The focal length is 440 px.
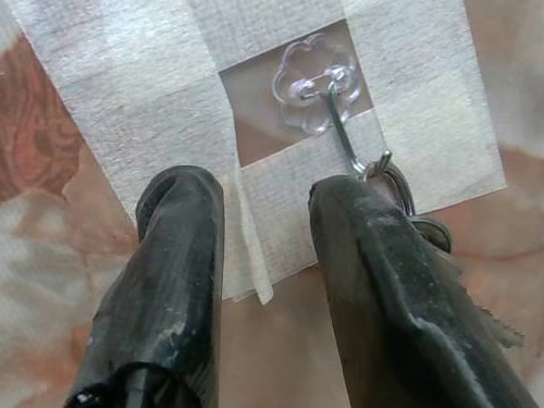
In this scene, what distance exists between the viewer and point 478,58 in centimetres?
12.2

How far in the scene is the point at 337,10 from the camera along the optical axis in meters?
0.111

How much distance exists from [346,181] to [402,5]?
4.8 cm

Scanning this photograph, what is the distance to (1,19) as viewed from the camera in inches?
3.76

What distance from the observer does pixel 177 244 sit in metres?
0.077

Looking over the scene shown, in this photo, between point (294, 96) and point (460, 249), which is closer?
point (294, 96)

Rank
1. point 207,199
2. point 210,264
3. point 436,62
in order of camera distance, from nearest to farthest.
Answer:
point 210,264, point 207,199, point 436,62

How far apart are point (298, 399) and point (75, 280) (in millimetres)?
72

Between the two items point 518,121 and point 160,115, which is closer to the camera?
point 160,115

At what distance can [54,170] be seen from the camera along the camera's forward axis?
0.346 ft

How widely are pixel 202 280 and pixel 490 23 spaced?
106 mm

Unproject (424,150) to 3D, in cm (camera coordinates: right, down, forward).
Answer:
(4.3, -1.5, 12.4)

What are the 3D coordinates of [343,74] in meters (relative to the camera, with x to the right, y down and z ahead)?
(0.018, -0.034, 0.115)

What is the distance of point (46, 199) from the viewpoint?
10.7 cm

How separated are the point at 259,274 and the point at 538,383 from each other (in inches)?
4.54

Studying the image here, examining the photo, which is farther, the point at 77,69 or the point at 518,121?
the point at 518,121

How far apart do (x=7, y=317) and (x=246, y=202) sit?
0.068 m

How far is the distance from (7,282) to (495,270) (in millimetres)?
140

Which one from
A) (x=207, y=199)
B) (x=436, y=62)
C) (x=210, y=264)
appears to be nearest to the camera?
(x=210, y=264)

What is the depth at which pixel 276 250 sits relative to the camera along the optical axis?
0.388 feet

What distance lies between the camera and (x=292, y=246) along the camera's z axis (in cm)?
11.9

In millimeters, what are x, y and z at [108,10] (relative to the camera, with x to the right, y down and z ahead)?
(-38, -45, 100)

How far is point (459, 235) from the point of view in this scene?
0.133 metres
